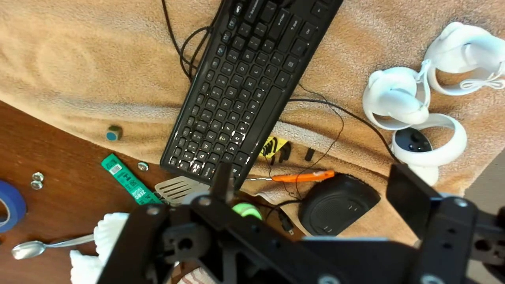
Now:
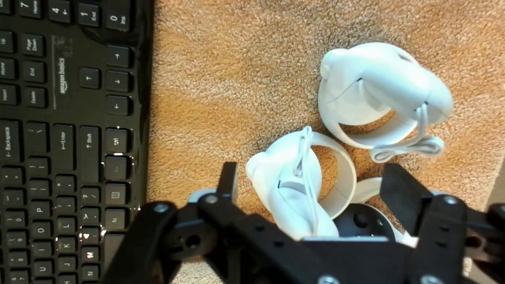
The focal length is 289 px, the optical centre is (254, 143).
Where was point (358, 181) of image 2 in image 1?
hidden
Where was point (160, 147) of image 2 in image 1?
[320, 46]
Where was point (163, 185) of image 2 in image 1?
[308, 71]
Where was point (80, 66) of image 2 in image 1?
out of view
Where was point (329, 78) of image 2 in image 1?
[445, 39]
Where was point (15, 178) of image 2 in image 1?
[245, 32]
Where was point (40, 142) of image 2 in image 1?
[269, 15]
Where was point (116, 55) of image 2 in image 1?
out of view
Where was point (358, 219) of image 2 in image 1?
[414, 136]
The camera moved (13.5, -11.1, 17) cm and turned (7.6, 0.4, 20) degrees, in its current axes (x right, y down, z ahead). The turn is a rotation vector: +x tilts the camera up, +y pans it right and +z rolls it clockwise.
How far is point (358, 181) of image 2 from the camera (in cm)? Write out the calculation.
In image 1: hidden, so can't triangulate
Estimated depth ≈ 30.0 cm
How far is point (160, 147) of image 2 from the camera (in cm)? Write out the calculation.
In image 1: (320, 46)
Lens distortion: small
With the camera's turn undone = (320, 46) rotated by (-7.6, -0.4, -20) degrees = (286, 71)
Parallax in x = 286 - 160 = 126 px
Pixels from centre = 286 - 254 = 32 px
Depth = (focal length * move right - pixels from centre * move ahead) / parallax = (289 * 13.5 - 32 * 17) / 126 = (3901.5 - 544) / 126 = 3357.5 / 126 = 26.6 cm
